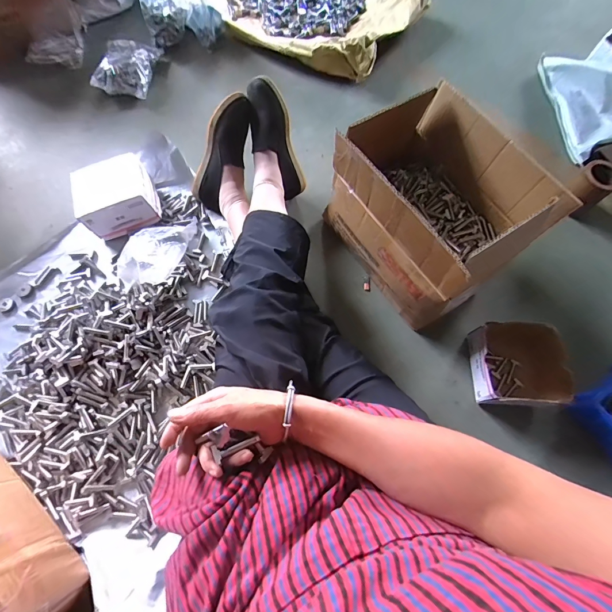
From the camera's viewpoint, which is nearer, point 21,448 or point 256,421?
point 256,421

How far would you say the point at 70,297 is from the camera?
2.321 ft

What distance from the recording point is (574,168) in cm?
82.5

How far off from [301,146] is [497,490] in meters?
0.878

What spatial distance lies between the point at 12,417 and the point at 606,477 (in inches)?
43.57

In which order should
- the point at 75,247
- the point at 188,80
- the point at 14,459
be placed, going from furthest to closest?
the point at 188,80 > the point at 75,247 > the point at 14,459

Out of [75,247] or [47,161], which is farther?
[47,161]

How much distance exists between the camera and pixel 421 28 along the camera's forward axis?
3.266ft

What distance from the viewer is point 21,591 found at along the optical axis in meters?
0.423

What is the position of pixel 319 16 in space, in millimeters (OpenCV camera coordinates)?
(42, -900, 1037)

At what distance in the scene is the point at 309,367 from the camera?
1.584ft

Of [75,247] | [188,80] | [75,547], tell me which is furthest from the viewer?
[188,80]

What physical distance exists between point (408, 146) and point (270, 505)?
73.0cm

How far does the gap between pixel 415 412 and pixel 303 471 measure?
0.622ft

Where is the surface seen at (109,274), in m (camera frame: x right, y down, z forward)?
(-0.443, -0.072, 0.751)

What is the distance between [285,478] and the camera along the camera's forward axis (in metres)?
0.337

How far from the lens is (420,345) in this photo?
2.305ft

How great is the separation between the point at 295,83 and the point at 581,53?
83.0cm

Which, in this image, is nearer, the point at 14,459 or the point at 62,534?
the point at 62,534

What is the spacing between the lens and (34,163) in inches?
33.34

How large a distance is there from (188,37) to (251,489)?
128.4 cm

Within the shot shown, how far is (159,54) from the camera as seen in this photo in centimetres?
99.0

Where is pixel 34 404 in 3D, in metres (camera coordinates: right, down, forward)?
(-0.508, 0.185, 0.623)
